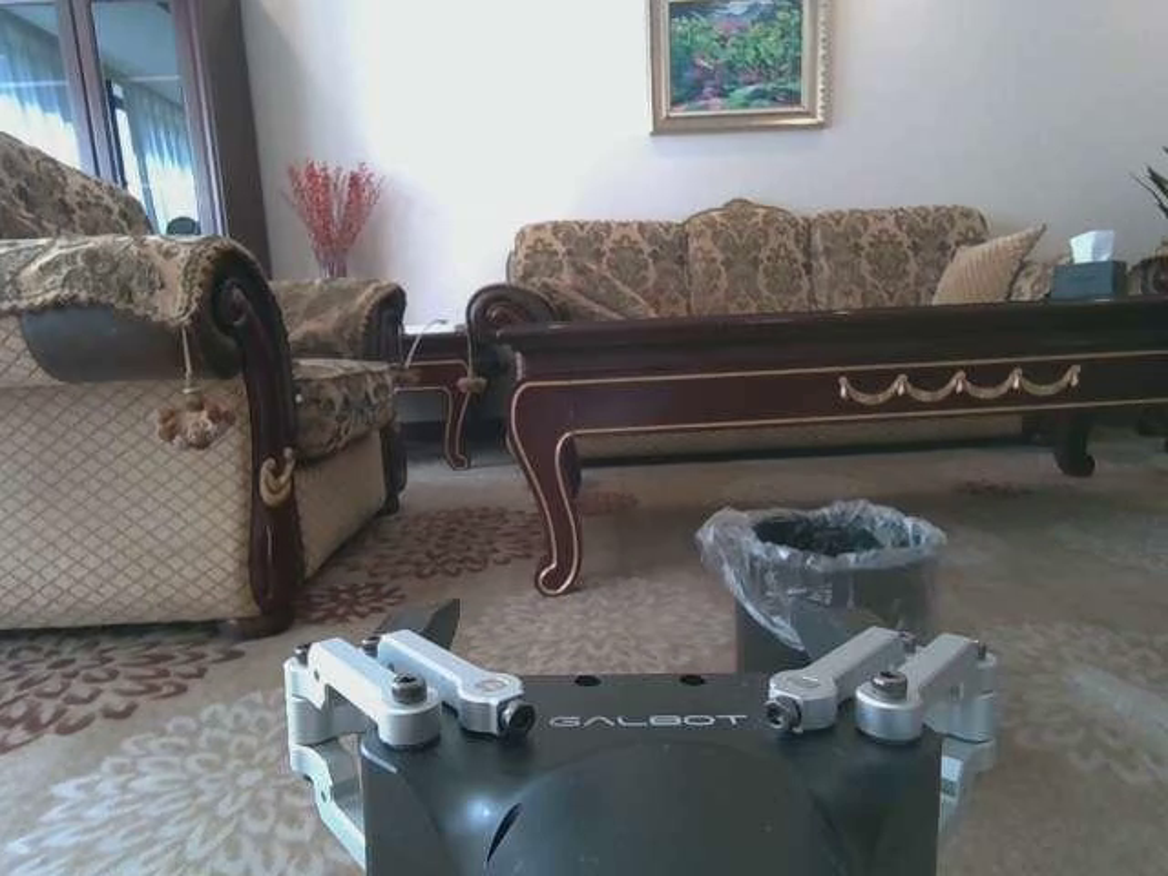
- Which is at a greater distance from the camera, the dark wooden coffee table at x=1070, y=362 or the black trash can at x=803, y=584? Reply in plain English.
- I'd go with the dark wooden coffee table.
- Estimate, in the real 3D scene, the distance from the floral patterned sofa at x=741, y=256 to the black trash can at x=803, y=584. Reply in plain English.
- Around 2565 millimetres, point to point.
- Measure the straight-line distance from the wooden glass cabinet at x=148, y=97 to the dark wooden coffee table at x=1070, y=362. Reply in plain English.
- Just about 3307 millimetres.
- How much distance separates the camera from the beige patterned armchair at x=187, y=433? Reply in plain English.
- That's 986 millimetres.
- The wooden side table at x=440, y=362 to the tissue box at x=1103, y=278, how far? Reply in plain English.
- Straight line: 1947 millimetres.
